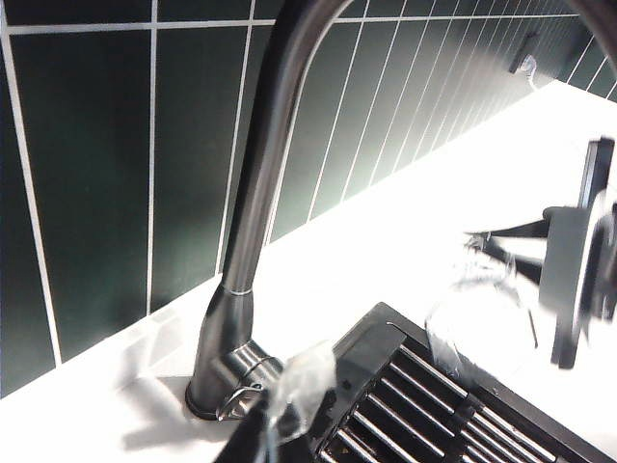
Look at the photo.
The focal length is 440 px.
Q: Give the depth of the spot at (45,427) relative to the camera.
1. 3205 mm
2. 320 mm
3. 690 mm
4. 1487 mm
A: 2
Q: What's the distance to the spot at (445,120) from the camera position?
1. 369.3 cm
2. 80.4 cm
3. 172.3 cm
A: 2
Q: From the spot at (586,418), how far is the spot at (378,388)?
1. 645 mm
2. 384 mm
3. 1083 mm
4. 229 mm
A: 4
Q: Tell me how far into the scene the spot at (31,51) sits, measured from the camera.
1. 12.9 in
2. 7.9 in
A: 2
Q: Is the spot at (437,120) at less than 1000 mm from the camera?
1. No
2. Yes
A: 2
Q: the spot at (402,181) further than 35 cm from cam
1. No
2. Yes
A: 2
